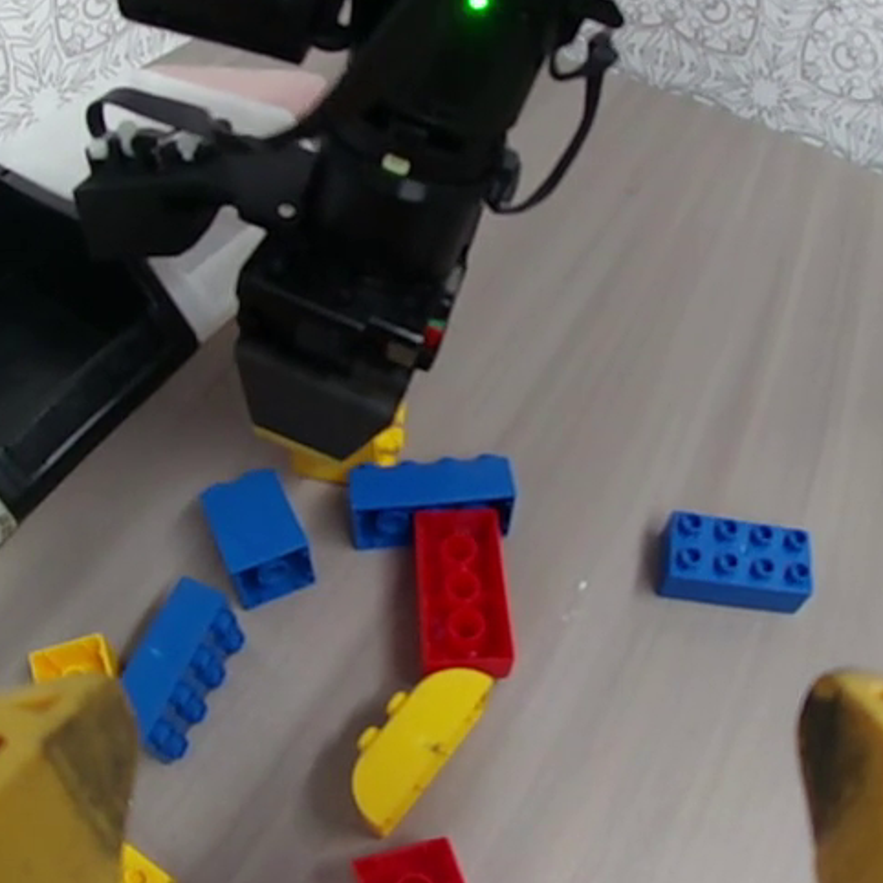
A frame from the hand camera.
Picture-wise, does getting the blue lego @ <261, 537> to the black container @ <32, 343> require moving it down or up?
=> up
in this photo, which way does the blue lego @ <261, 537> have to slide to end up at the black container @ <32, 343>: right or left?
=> left
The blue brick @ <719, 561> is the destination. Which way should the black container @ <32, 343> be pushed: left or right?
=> right
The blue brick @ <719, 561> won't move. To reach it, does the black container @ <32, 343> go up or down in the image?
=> down
